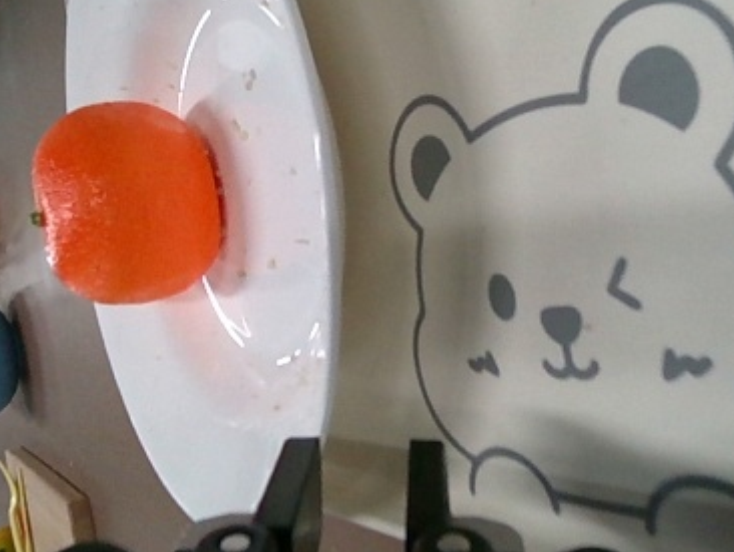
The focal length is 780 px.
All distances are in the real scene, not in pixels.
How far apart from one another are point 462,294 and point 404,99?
5.3cm

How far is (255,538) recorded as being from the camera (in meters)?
0.12

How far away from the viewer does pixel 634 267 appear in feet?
0.48

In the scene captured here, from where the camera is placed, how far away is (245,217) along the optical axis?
0.28 meters

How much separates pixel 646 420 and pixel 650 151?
53mm

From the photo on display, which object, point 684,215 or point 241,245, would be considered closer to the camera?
point 684,215

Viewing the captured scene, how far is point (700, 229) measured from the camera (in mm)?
133

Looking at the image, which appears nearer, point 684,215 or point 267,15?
point 684,215

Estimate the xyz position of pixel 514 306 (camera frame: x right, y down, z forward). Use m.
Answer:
(0.034, 0.007, 0.178)

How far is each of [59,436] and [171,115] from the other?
50.0 centimetres

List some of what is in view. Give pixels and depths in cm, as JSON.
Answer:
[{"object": "orange", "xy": [127, 201], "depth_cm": 26.6}]

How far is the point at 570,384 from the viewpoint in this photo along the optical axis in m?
0.17

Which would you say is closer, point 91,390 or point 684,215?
point 684,215

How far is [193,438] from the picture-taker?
30.8 cm

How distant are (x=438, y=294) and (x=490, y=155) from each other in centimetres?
4.2

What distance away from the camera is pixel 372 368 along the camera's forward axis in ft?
0.77

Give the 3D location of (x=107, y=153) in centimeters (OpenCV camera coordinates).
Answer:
(-8.7, -4.2, 26.4)

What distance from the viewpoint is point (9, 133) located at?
684 mm
